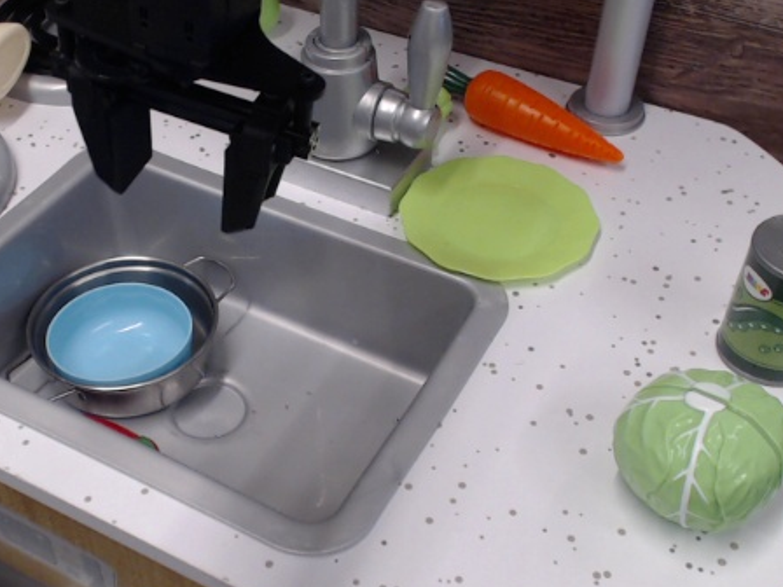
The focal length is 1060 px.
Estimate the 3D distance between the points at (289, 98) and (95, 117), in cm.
7.1
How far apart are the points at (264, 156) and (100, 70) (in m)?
0.066
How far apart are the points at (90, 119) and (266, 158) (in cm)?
6.8
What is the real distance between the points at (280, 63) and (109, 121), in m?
0.069
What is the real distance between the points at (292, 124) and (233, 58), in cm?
3.0
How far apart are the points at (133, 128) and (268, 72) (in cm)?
7.5
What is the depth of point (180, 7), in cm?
33.6
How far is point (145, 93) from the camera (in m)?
0.374
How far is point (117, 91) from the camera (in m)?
0.378
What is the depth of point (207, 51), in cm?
34.6
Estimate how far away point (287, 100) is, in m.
0.363
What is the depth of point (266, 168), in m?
0.367
